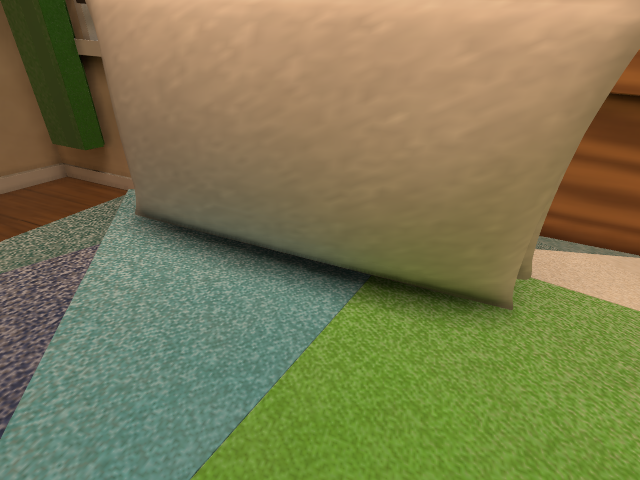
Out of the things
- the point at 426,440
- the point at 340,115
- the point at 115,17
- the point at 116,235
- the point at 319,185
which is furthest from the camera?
the point at 116,235

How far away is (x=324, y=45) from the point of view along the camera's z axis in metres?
0.26

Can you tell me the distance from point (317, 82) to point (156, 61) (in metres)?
0.18

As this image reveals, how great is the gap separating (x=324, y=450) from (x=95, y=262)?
1.165 ft

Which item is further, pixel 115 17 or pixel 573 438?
pixel 115 17

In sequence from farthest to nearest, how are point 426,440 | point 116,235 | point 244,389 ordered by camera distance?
point 116,235, point 244,389, point 426,440

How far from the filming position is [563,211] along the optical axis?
577 millimetres

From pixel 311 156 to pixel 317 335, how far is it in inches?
7.11

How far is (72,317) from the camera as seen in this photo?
29.6 centimetres

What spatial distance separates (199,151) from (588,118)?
37.1cm

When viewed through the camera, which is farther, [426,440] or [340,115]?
[340,115]

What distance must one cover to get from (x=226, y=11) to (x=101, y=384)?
0.35 meters

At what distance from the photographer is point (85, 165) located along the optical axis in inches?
80.44

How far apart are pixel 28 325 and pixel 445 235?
416 mm

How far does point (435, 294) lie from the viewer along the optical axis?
375 mm

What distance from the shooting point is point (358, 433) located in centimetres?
22.3

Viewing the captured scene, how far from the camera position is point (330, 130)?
272 mm

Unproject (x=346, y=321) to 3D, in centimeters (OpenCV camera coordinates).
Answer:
(2.9, 8.9, 32.2)

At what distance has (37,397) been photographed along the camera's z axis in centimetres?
22.6

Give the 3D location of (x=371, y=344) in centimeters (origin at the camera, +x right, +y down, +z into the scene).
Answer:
(5.2, 10.6, 29.7)

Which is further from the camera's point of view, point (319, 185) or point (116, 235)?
point (116, 235)

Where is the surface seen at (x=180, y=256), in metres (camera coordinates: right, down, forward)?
(-0.191, 0.023, 0.401)

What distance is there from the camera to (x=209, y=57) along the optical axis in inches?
11.27
